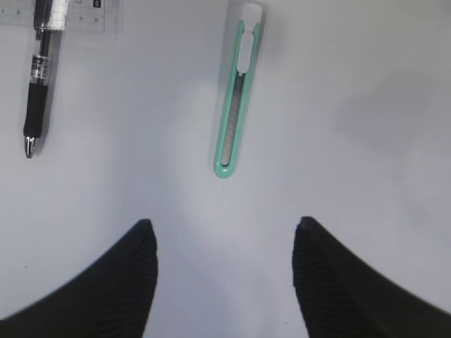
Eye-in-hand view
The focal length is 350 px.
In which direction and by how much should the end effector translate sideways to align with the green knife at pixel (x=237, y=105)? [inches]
0.5 inches right

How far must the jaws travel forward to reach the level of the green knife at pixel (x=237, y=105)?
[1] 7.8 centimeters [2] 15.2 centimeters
2

